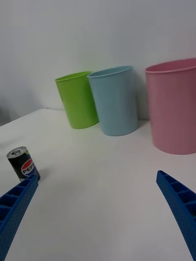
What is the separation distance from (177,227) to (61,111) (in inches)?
35.54

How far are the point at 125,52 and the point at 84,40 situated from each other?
0.666ft

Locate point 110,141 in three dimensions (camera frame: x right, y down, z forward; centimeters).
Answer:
(5.0, 3.4, 57.3)

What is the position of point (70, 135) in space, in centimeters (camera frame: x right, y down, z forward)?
(-11.0, 1.8, 68.2)

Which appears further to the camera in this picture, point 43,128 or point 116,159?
point 43,128

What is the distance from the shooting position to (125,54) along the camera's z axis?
1.943ft

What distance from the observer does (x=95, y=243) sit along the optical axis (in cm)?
27.3

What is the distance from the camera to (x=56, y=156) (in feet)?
1.822

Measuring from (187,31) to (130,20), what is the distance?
18.4cm

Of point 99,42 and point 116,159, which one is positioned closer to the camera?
point 116,159

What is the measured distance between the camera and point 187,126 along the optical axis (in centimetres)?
39.3

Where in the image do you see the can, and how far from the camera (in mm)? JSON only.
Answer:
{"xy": [23, 163], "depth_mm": 410}

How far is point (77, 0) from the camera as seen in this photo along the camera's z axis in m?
0.609

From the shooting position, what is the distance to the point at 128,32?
0.546 metres

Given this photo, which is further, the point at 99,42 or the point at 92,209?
the point at 99,42

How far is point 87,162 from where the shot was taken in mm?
490

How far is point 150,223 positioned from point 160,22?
1.755ft

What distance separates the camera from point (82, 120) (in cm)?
70.3
